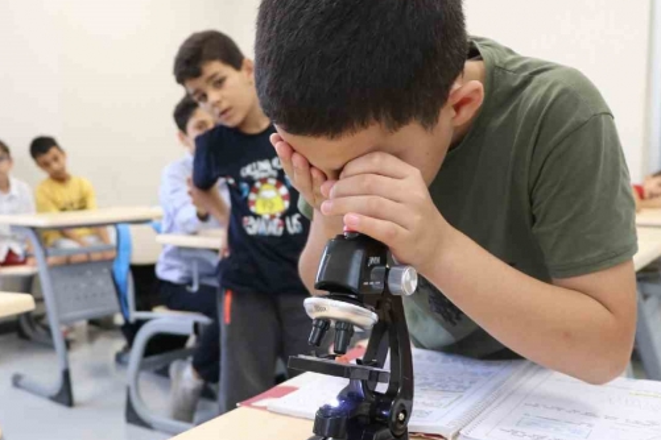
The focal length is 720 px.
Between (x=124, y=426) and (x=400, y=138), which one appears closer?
(x=400, y=138)

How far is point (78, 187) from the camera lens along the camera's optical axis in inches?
194

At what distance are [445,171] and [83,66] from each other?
4876mm

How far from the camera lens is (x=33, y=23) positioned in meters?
4.98

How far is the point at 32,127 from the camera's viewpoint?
499cm

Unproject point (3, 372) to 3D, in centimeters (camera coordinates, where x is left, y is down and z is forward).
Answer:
(181, 84, 391)

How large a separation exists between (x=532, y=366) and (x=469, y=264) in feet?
1.31

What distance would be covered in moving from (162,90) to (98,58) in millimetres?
638

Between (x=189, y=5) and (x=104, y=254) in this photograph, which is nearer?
(x=104, y=254)

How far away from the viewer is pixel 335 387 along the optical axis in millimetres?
986

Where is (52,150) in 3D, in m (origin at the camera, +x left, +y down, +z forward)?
(1.87, -0.46, 4.80)

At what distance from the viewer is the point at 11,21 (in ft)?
15.9

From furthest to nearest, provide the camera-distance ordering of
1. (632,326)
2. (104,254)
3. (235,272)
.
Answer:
(104,254), (235,272), (632,326)

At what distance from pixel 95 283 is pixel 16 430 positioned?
0.96m

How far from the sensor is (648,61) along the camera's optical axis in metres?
4.78

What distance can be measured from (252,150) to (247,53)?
4174mm

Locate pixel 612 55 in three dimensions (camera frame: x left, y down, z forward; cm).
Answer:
(-186, -108, 483)

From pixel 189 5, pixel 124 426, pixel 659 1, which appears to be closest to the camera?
pixel 124 426

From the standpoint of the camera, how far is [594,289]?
851mm

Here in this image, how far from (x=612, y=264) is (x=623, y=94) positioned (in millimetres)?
4354

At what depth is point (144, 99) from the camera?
577cm

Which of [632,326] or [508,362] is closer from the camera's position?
[632,326]

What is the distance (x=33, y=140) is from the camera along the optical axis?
4884 mm
